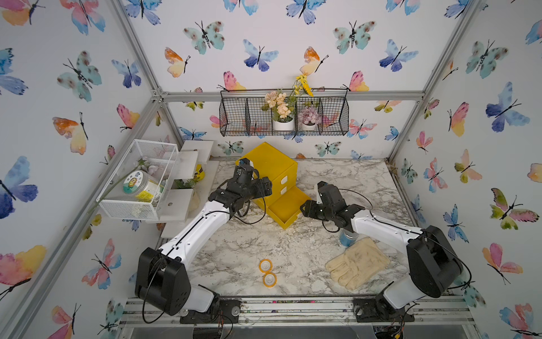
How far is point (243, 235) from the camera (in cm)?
95.0
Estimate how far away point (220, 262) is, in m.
0.871
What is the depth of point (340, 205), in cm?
69.6
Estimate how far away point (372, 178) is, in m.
1.155
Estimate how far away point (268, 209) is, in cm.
95.5
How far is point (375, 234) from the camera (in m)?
0.566
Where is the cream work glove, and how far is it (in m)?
(350, 267), 0.847 m
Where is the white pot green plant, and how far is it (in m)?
(177, 184), 0.966 m
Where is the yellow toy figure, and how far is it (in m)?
(199, 173), 1.079 m
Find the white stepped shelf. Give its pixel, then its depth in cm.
(192, 184), 95.8 cm
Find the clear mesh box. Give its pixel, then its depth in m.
(153, 164), 0.762 m
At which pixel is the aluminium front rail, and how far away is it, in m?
(326, 310), 0.769 m
